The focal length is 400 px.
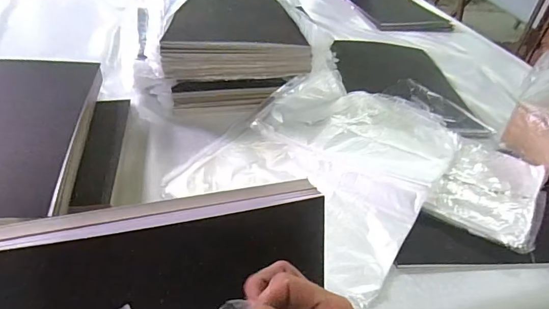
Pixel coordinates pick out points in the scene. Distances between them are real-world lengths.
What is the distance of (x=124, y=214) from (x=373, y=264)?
0.983ft

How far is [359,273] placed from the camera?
46.7 centimetres

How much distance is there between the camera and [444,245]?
50.5 centimetres

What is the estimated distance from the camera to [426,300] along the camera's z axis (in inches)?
17.55

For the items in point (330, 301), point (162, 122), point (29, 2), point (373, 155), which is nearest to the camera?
point (330, 301)

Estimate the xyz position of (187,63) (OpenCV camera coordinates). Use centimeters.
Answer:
(-14.2, -14.7, 66.8)

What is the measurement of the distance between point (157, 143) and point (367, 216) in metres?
0.348

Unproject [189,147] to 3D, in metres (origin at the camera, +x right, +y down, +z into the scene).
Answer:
(-0.135, -0.010, 0.641)

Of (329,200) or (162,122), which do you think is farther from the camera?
(162,122)

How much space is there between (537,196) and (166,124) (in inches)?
22.99

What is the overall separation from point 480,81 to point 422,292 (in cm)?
64.6

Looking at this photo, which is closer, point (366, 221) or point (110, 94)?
point (366, 221)

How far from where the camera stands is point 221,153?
0.634 metres

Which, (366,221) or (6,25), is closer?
(366,221)

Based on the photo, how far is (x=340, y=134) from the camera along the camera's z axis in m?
0.656

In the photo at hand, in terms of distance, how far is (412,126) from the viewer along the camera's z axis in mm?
696

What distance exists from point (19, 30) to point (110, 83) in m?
0.333

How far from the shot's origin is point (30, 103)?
0.572 m

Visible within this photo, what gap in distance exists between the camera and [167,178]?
0.575m

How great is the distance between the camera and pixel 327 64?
76.0 centimetres

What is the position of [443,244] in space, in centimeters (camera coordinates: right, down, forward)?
(21.9, 11.6, 50.7)

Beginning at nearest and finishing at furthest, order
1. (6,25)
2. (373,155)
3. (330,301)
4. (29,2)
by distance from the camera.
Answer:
(330,301)
(373,155)
(6,25)
(29,2)

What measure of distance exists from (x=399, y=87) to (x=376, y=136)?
14.8 cm
